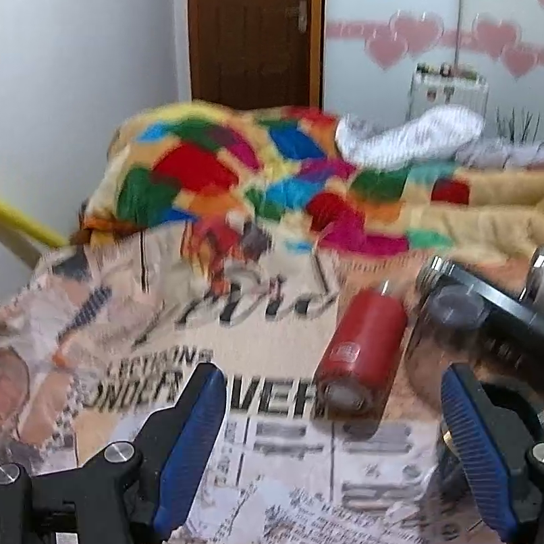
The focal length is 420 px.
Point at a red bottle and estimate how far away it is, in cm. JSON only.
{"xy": [358, 365], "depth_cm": 32.0}
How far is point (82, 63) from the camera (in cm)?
144.7
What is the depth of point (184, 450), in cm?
8.0
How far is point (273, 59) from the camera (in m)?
2.52
